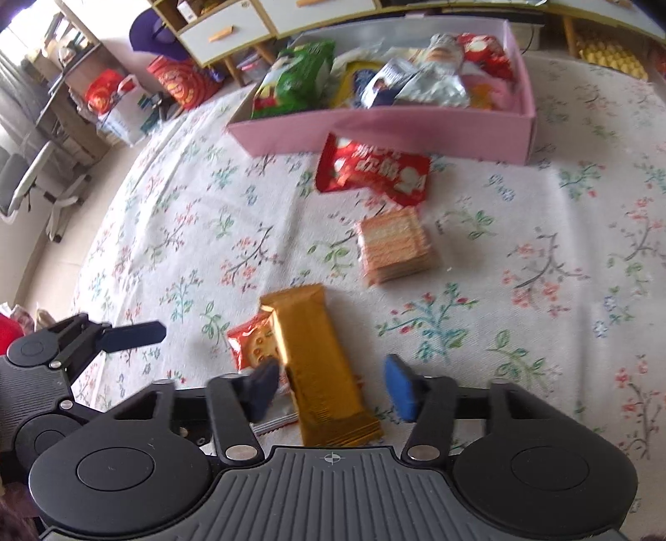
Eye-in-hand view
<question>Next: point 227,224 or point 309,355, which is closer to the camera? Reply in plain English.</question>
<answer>I'd say point 309,355.</answer>
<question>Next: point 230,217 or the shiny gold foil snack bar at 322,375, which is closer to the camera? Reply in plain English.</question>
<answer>I'd say the shiny gold foil snack bar at 322,375.</answer>
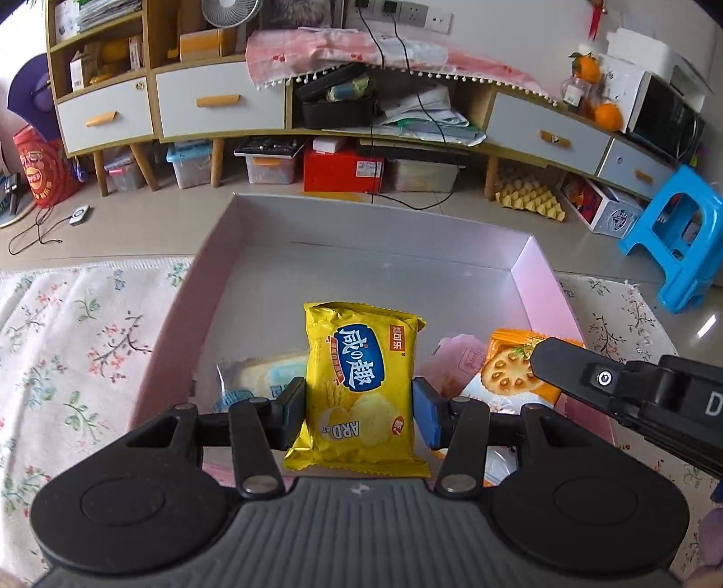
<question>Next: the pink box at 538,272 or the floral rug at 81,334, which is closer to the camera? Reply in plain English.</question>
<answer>I'd say the floral rug.</answer>
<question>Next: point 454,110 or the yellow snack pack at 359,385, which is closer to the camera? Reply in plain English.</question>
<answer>I'd say the yellow snack pack at 359,385.</answer>
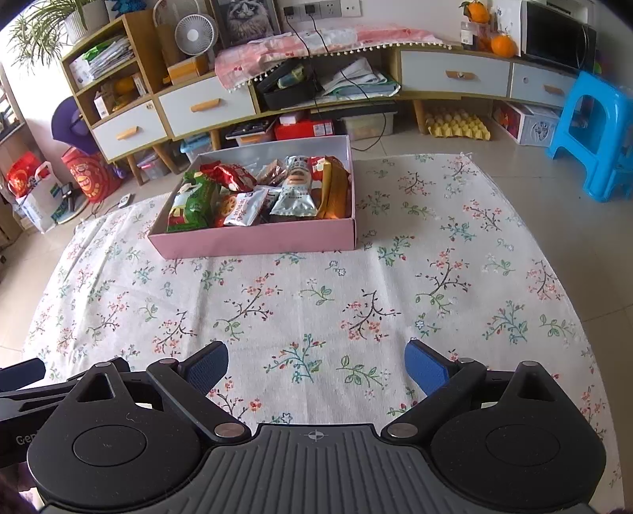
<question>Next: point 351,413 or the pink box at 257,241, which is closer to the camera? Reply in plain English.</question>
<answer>I'd say point 351,413.</answer>
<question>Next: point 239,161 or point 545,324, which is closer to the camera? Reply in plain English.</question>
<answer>I'd say point 545,324.</answer>
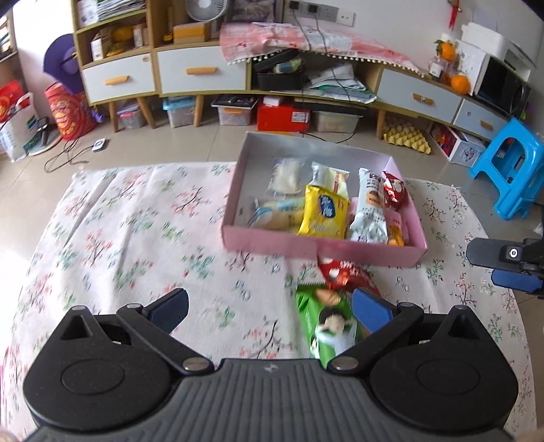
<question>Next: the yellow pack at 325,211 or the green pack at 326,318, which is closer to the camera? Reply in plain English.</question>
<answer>I'd say the green pack.</answer>
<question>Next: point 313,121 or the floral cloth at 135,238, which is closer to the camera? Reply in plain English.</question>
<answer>I'd say the floral cloth at 135,238.</answer>
